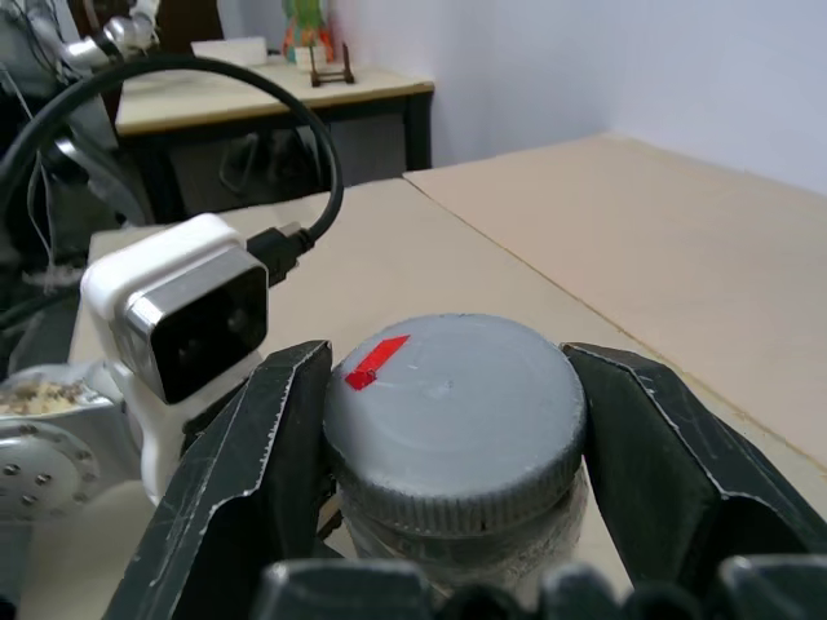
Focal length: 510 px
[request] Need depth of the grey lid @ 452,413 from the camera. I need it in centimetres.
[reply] 8.6 centimetres
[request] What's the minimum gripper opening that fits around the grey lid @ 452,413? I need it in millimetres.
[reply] 43 millimetres
